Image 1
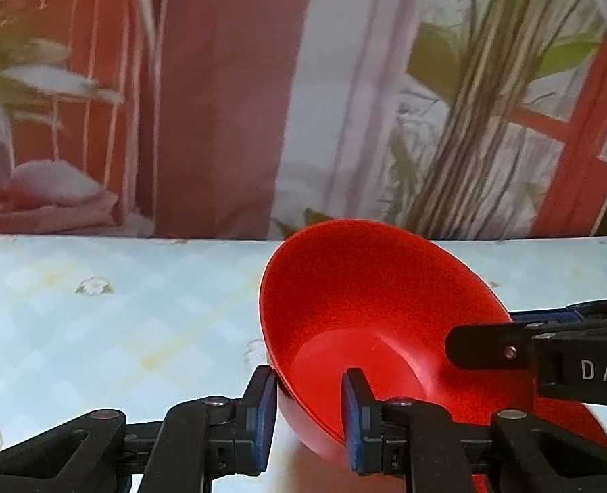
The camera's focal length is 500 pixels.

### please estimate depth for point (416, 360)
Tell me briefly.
The picture puts point (416, 360) at a depth of 22.0 cm.

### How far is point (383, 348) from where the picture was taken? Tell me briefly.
The camera is separated from point (383, 348) by 22.0 cm.

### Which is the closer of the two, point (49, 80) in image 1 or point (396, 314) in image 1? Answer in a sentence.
Of point (49, 80) in image 1 and point (396, 314) in image 1, the camera is closer to point (396, 314) in image 1.

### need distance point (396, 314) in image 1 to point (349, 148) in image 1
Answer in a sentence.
From point (396, 314) in image 1 to point (349, 148) in image 1 it is 25.5 cm.

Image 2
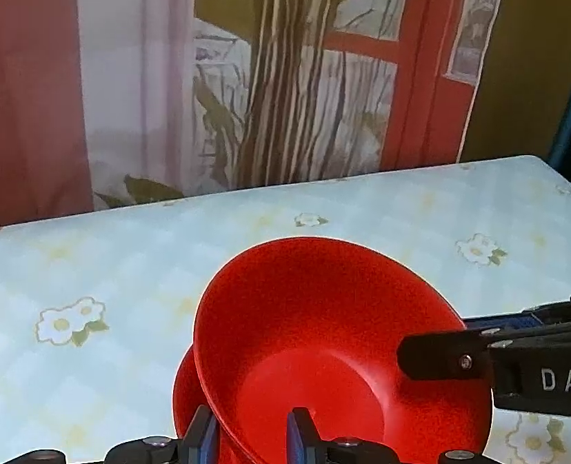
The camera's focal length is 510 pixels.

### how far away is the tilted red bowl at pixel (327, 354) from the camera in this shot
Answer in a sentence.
From the lens, the tilted red bowl at pixel (327, 354) is about 21.9 cm away.

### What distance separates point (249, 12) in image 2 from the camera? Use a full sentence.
The distance between the camera and point (249, 12) in image 2 comes out to 40.2 cm.

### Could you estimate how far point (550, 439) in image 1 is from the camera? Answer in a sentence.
Point (550, 439) in image 1 appears at a camera distance of 8.1 cm.

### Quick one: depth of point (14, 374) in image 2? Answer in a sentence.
Judging by eye, point (14, 374) in image 2 is 25.5 cm from the camera.

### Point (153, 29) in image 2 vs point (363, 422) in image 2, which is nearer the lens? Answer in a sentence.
Comparing point (153, 29) in image 2 and point (363, 422) in image 2, the smaller distance from the camera belongs to point (363, 422) in image 2.

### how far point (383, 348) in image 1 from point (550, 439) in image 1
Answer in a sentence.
The actual distance between point (383, 348) in image 1 and point (550, 439) in image 1 is close to 14.0 cm.

